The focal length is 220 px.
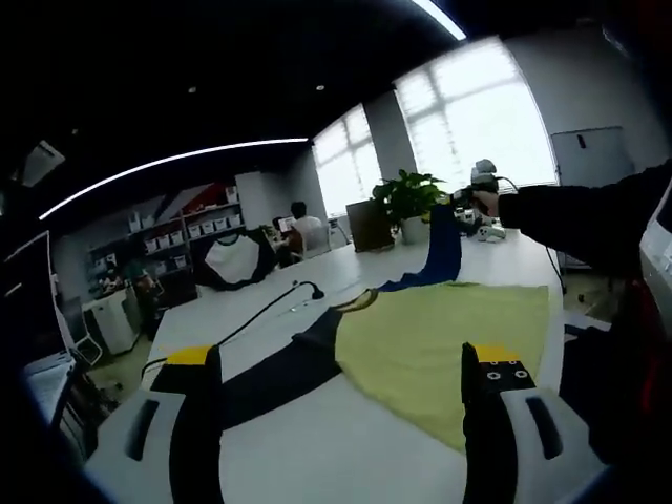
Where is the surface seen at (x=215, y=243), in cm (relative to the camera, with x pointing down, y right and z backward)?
(-3.1, -69.9, -106.0)

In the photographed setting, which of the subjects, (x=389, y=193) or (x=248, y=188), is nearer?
(x=389, y=193)

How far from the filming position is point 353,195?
12.699 ft

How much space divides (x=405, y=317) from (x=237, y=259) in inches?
37.97

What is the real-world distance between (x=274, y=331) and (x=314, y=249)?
97.03 inches

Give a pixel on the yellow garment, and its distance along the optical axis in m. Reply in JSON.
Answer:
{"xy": [446, 336], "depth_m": 0.304}

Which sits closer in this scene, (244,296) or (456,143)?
(244,296)

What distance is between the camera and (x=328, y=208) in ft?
14.978

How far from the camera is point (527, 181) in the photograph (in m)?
1.622

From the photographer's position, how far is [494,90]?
58.24 inches

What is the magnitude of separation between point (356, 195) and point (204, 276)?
10.528 ft

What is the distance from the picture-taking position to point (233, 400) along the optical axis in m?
0.240

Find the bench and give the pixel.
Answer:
(347, 441)

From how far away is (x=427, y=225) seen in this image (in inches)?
39.78

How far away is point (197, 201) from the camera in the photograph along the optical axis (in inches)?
171.49

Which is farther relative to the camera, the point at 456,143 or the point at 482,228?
the point at 456,143

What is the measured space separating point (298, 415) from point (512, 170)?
260.3cm

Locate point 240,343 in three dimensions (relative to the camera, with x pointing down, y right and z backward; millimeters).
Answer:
(211, -228, -418)

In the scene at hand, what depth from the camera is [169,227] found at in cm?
387.4
